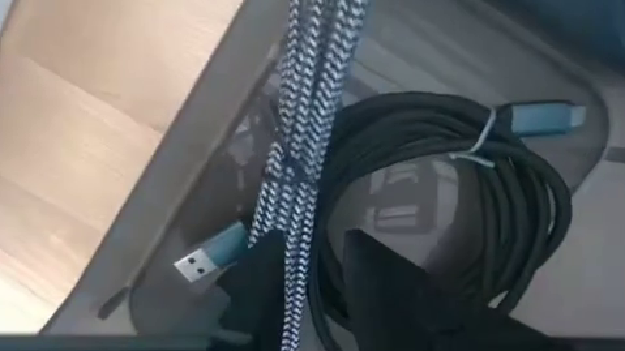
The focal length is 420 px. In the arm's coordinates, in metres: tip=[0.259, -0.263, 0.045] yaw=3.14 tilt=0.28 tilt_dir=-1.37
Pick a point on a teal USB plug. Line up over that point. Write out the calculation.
Teal USB plug: pixel (202, 261)
Going straight down, the gripper lands at: (303, 239)
Gap right in the picture ≈ -0.037 m
Gap up in the picture ≈ -0.014 m
Picture right, in the arm's axes = (cos(yaw), sin(yaw)) = (cos(3.14), sin(3.14)) = (-1.000, 0.002)
Picture up, in the arm's axes = (-sin(yaw), cos(yaw)) = (-0.002, -1.000)
Move = gap right × picture right + gap up × picture up = -0.037 × (-1.000, 0.002) + (-0.014) × (-0.002, -1.000) = (0.037, 0.014) m
New position = tip + move = (0.259, -0.263) + (0.037, 0.014) = (0.296, -0.249) m
Length of the move = √(0.037² + 0.014²) = 0.040 m
Lined up before moving (within 0.02 m)? 0.040 ≥ 0.02, so no
